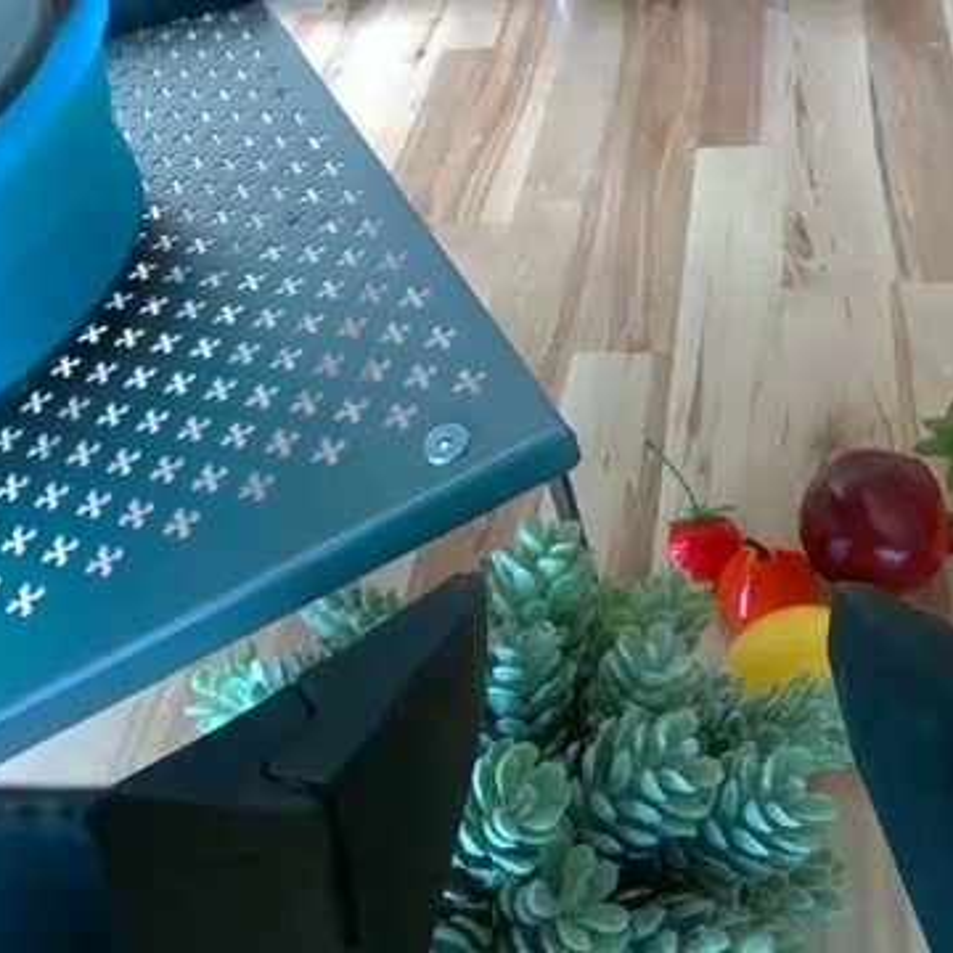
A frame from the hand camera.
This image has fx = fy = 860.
Q: If the gripper's lateral error is its position minus the dark red pomegranate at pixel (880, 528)'s, with leftward positive in the camera view, is that error positive or negative?
A: positive
Q: To extend this photo's scene beyond the gripper, continuing away from the dark red pomegranate, should I add canvas on the right or left edge?
A: left
